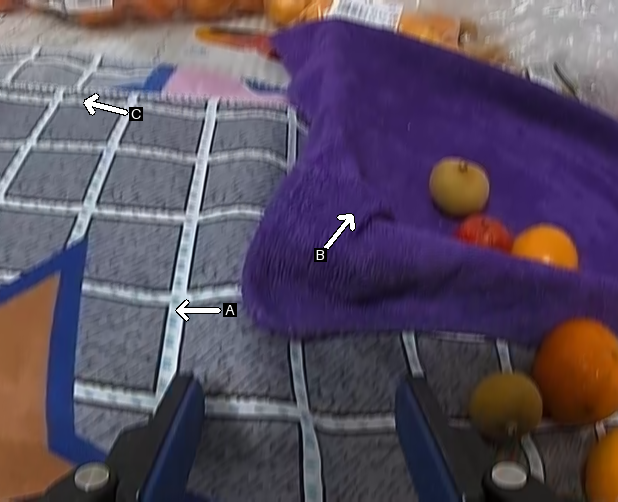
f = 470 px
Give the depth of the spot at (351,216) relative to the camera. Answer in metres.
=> 0.140
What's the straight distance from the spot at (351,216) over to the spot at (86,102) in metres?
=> 0.163
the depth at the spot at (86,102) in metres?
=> 0.217
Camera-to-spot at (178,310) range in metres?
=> 0.147
